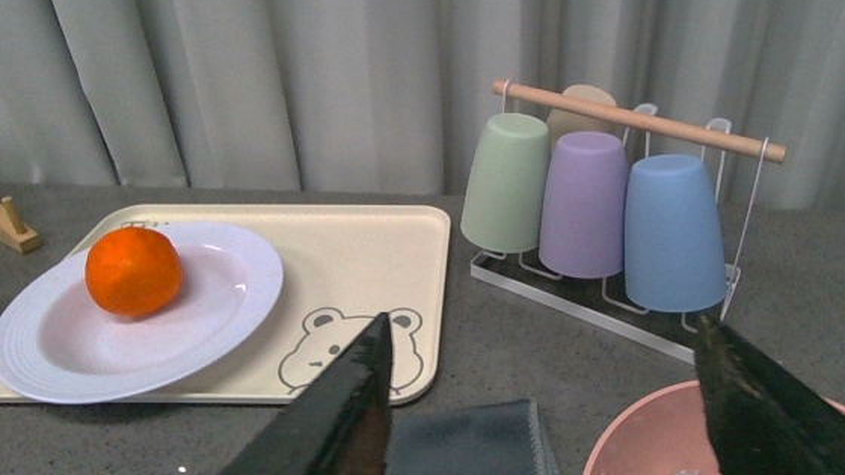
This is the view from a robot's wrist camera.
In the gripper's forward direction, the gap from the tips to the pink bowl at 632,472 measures 14.0 centimeters.
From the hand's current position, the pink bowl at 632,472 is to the right.
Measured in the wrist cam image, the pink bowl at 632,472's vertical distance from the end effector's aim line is 23.9 centimeters down.
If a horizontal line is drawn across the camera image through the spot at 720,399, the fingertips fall above it.
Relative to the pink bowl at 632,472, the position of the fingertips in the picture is higher.
